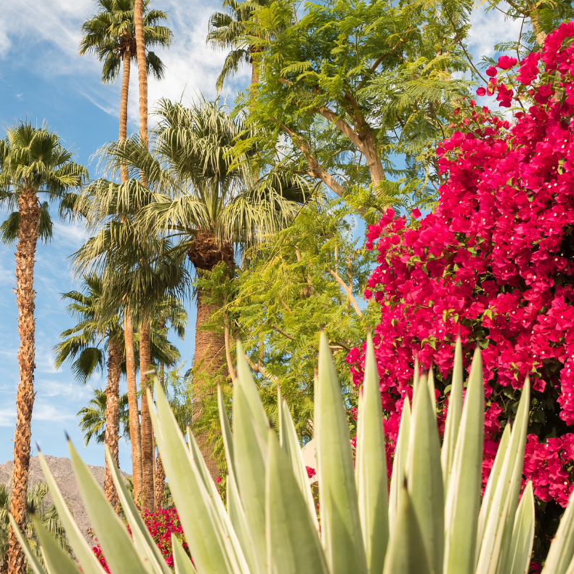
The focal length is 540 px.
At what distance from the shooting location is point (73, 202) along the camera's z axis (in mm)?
15973

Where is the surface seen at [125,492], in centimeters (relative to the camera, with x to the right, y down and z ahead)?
(-47, 61, 165)

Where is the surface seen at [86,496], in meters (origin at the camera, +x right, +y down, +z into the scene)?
(-0.38, 0.39, 1.06)

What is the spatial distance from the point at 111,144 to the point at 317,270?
26.7 ft

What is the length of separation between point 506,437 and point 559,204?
1527 mm

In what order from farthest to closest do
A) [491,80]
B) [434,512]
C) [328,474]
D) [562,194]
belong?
1. [491,80]
2. [562,194]
3. [328,474]
4. [434,512]

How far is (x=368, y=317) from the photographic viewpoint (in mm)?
7587

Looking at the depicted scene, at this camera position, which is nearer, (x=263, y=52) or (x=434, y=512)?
(x=434, y=512)

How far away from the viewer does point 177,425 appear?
1.38m

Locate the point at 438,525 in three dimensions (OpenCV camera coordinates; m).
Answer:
(0.30, 0.47, 1.06)

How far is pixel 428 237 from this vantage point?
3.44 meters

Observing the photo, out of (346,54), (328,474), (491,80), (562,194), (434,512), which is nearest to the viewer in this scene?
(434,512)

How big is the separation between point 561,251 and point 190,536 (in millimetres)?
2617

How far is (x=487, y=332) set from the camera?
3.21 m

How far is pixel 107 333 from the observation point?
20.0 meters

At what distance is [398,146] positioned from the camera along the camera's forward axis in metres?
9.82

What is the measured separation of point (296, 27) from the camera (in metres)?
8.91

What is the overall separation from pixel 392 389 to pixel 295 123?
6853 mm

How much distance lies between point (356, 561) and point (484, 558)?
502 mm

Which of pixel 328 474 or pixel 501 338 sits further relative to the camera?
pixel 501 338

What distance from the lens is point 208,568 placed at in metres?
1.25

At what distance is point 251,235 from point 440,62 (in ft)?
20.1

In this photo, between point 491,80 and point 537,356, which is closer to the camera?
point 537,356
